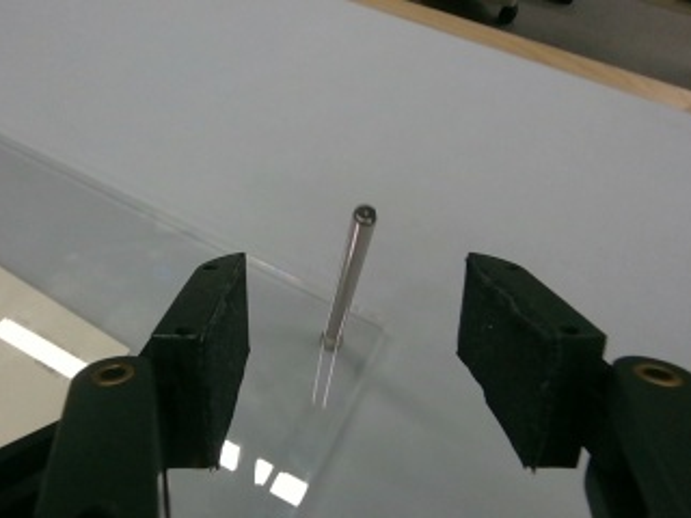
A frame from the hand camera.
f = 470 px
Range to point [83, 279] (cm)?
Point [83, 279] sits about 16.4 cm away.
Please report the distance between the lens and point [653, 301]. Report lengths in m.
Roughly 0.195 m.
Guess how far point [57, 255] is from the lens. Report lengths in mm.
Close to 168 mm.
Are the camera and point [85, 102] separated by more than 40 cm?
No
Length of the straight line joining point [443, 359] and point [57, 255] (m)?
Close to 0.146 m.
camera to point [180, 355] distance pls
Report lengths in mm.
68 mm from the camera.
